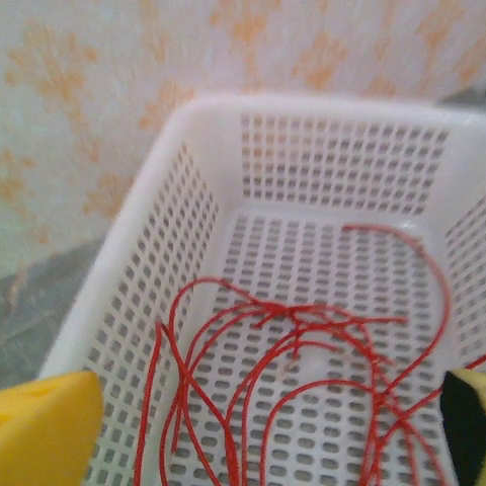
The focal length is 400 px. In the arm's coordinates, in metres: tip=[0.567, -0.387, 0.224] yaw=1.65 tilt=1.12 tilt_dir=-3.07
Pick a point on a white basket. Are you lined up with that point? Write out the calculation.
White basket: at (346, 111)
Going straight down, the gripper lands: below the image
Offset right in the image ~ 0.063 m
Offset up in the image ~ 0.240 m
Image right, in the arm's axes = (cos(yaw), sin(yaw)) = (cos(1.65), sin(1.65)) = (-0.079, 0.997)
Image up, in the arm's axes = (-sin(yaw), cos(yaw)) = (-0.997, -0.079)
Move = offset right * image right + offset up * image up = 0.063 * (-0.079, 0.997) + 0.240 * (-0.997, -0.079) = (-0.244, 0.044) m
New position = tip + move = (0.567, -0.387) + (-0.244, 0.044) = (0.323, -0.343) m
Distance to move = sqrt((-0.244)**2 + 0.044**2) = 0.248 m
Lined up (within 0.02 m)? 0.248 >= 0.02, so no
